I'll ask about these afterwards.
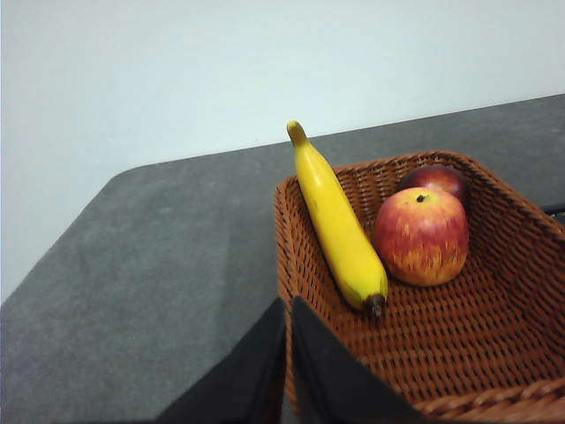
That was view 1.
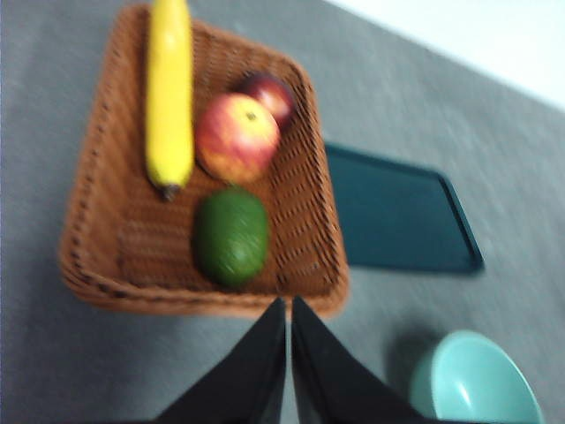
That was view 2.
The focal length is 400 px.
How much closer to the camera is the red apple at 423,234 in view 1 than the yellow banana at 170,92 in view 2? 46mm
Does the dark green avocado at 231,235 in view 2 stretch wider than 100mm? no
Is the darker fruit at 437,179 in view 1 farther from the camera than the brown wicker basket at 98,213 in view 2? yes
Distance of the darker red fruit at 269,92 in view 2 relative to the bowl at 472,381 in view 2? 326mm
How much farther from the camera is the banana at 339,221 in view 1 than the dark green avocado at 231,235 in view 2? 51mm
